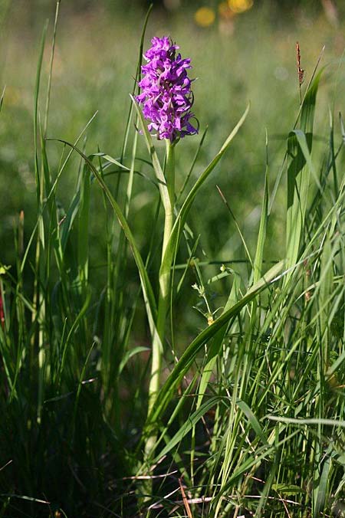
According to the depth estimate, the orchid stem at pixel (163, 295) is 24.3 in from the camera.
